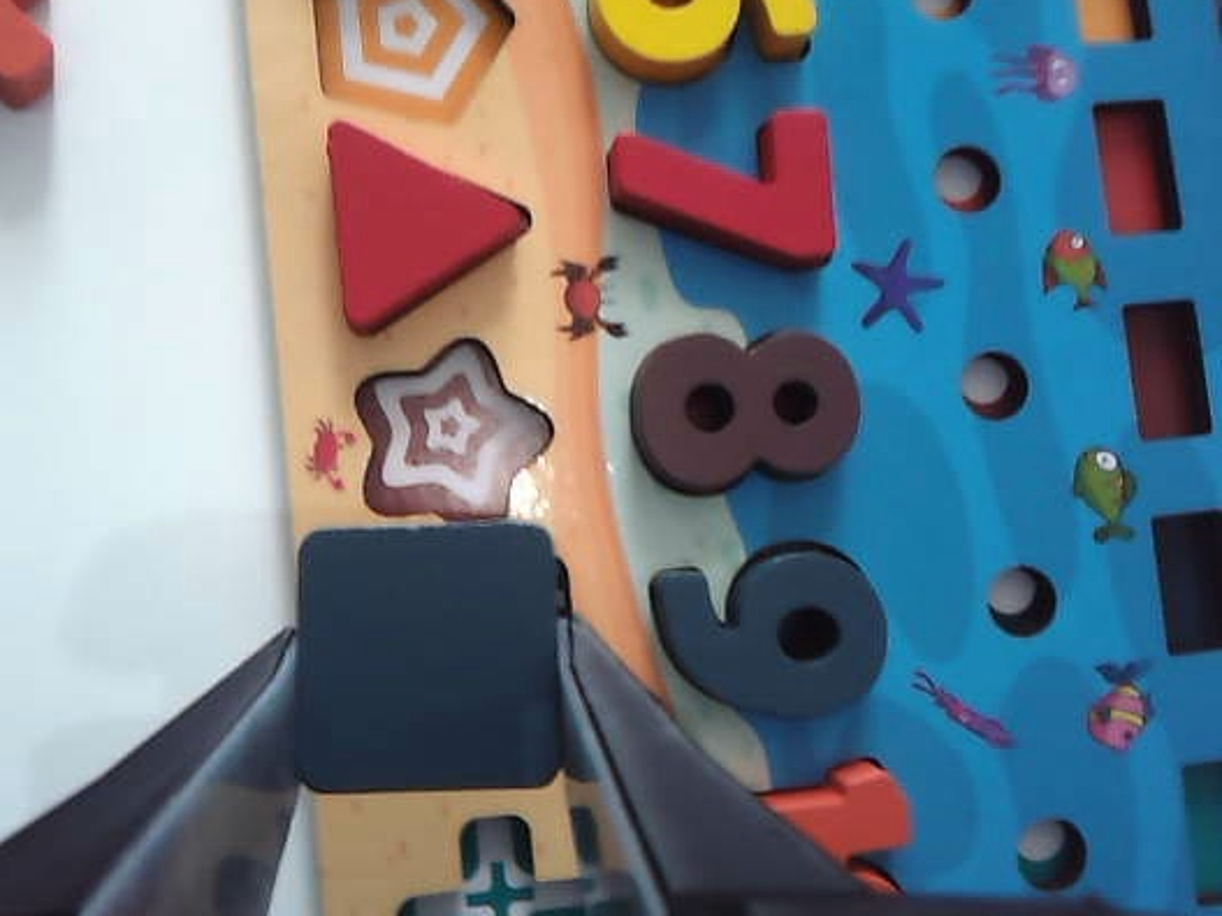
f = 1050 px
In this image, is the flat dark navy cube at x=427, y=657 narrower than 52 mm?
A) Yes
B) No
A
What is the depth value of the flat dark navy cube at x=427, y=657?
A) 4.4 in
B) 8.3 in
A
